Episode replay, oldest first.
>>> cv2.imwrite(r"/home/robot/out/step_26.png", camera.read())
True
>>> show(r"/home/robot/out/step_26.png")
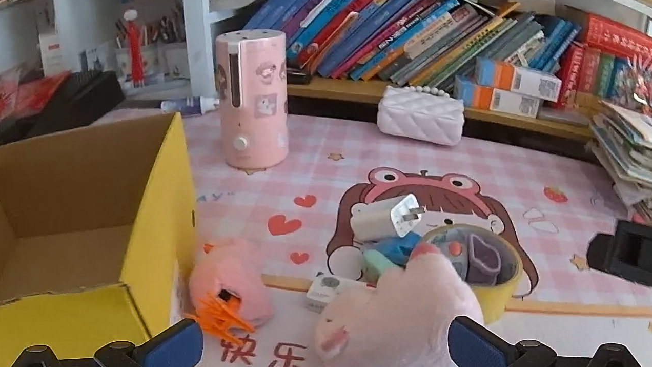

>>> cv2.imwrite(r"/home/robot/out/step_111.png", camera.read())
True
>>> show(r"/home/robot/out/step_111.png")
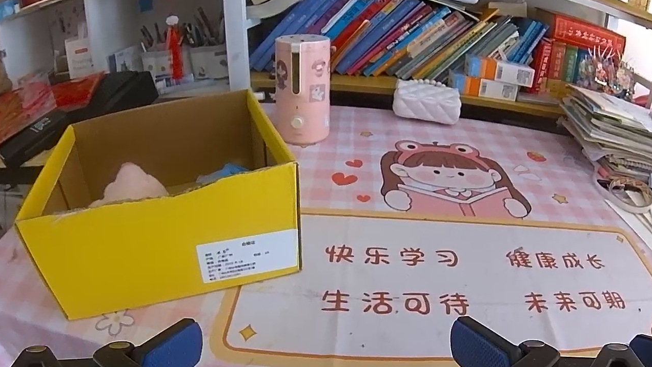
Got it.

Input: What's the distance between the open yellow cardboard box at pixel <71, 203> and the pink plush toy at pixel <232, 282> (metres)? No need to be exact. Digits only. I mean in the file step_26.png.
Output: 0.24
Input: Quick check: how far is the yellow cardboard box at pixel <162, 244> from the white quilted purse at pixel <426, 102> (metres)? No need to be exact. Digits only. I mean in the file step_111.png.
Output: 0.52
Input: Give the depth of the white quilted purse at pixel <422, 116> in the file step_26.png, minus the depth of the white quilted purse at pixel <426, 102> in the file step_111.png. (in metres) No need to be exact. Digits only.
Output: -0.14
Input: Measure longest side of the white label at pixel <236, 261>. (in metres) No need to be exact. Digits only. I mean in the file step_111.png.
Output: 0.09
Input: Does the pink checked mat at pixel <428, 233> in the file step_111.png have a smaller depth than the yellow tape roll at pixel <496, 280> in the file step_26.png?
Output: no
